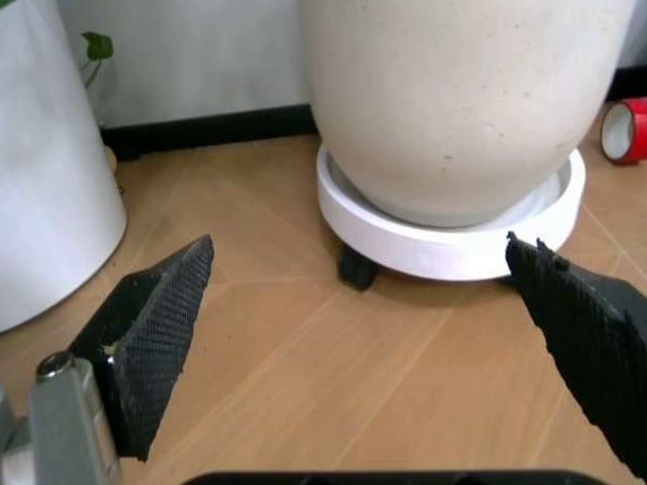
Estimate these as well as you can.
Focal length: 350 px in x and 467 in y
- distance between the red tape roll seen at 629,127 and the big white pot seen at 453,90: 21.1 inches.
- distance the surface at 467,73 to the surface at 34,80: 22.8 inches.
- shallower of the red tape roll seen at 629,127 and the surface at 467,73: The surface at 467,73.
